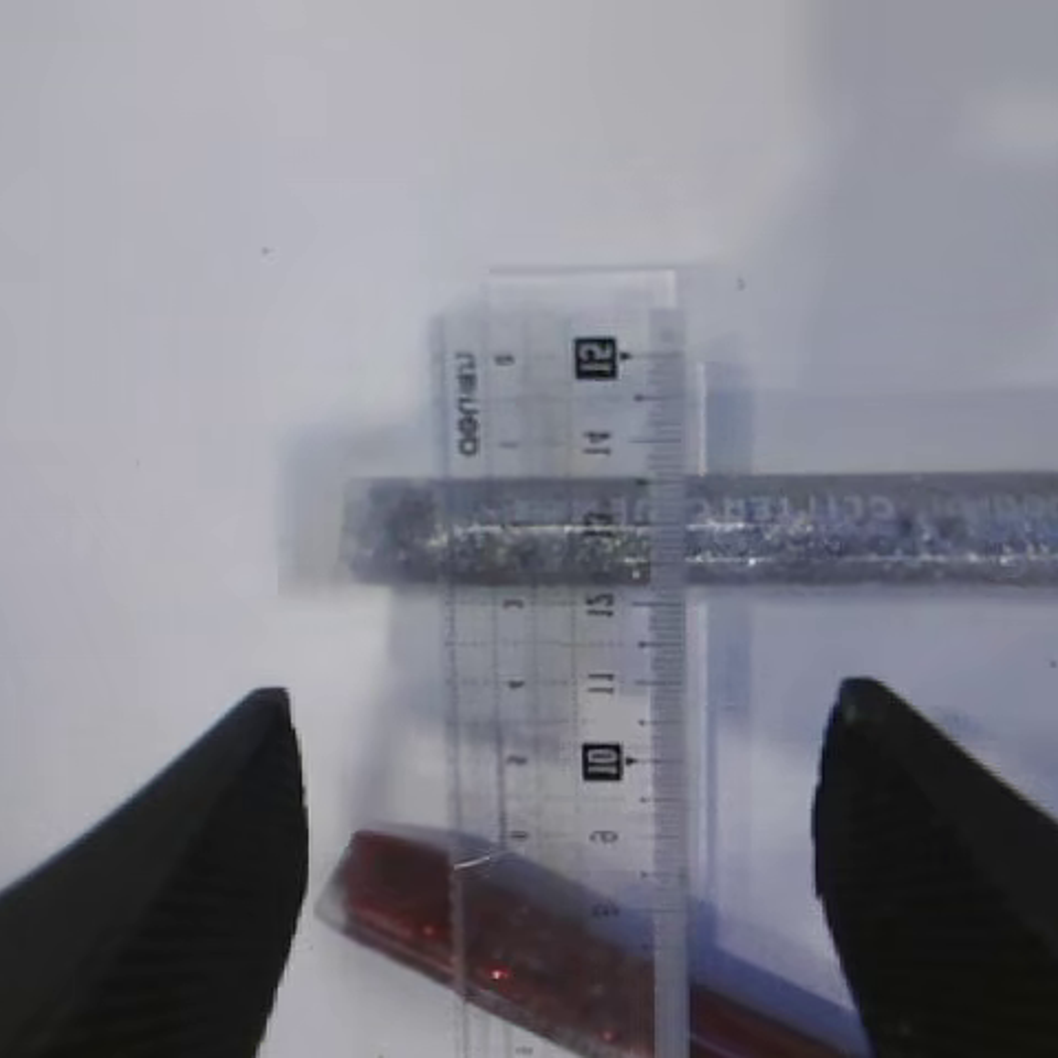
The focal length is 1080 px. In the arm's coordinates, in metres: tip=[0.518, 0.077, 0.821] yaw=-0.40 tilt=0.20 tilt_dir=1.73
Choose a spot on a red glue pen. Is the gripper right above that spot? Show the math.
Red glue pen: at (541, 959)
Where the gripper would land: (562, 659)
Offset right in the picture ≈ -0.003 m
Offset up in the picture ≈ -0.042 m
Picture right, in the arm's axes = (cos(yaw), sin(yaw)) = (cos(-0.40), sin(-0.40)) = (0.921, -0.389)
Picture up, in the arm's axes = (-sin(yaw), cos(yaw)) = (0.389, 0.921)
Move = offset right · picture right + offset up · picture up = -0.003 · (0.921, -0.389) + (-0.042) · (0.389, 0.921) = (-0.019, -0.038) m
New position = tip + move = (0.518, 0.077) + (-0.019, -0.038) = (0.499, 0.039) m
Distance to move = √((-0.019)² + (-0.038)²) = 0.042 m
Lined up (within 0.02 m)? 0.042 ≥ 0.02, so no
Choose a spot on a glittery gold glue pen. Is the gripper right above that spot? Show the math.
Glittery gold glue pen: at (737, 532)
Where the gripper would land: (562, 659)
Offset right in the picture ≈ 0.021 m
Offset up in the picture ≈ 0.017 m
Picture right, in the arm's axes = (cos(yaw), sin(yaw)) = (cos(-0.40), sin(-0.40)) = (0.921, -0.389)
Picture up, in the arm's axes = (-sin(yaw), cos(yaw)) = (0.389, 0.921)
Move = offset right · picture right + offset up · picture up = 0.021 · (0.921, -0.389) + 0.017 · (0.389, 0.921) = (0.026, 0.007) m
New position = tip + move = (0.518, 0.077) + (0.026, 0.007) = (0.544, 0.084) m
Distance to move = √(0.026² + 0.007²) = 0.027 m
Lined up (within 0.02 m)? 0.027 ≥ 0.02, so no
